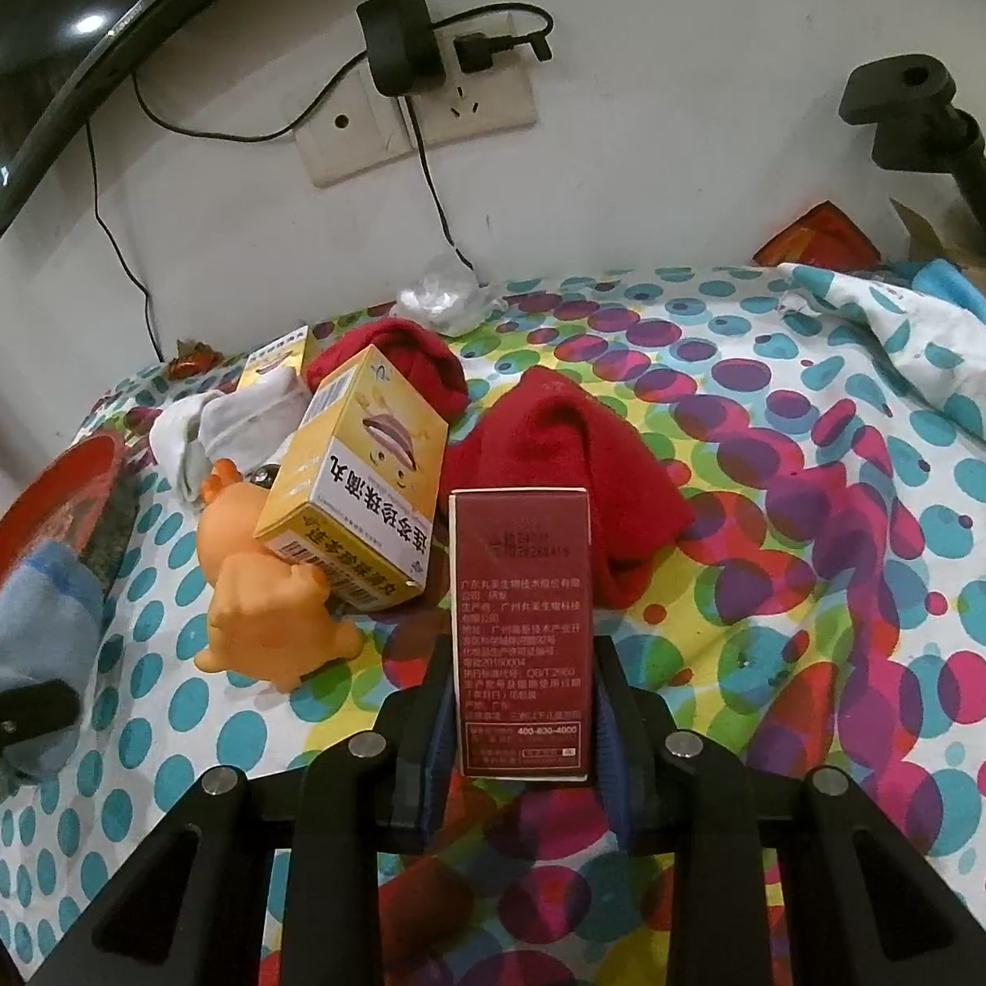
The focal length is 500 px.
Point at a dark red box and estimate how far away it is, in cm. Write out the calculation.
Location: (518, 545)
Opposite edges: (454, 636), (591, 633)
Span in the image = √((591 − 454)² + (636 − 633)²) = 137 px
Actual span ≈ 2.7 cm
Depth = focal length × actual span ÷ span in the image = 500 × 2.7 ÷ 137 = 9.9 cm
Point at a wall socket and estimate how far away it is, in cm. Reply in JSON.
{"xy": [486, 101], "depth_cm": 22.9}
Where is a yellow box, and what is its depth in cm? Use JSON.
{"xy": [290, 348], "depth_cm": 28.3}
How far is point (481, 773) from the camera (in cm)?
9.5
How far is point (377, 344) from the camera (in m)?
0.193
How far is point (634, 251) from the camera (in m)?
0.302
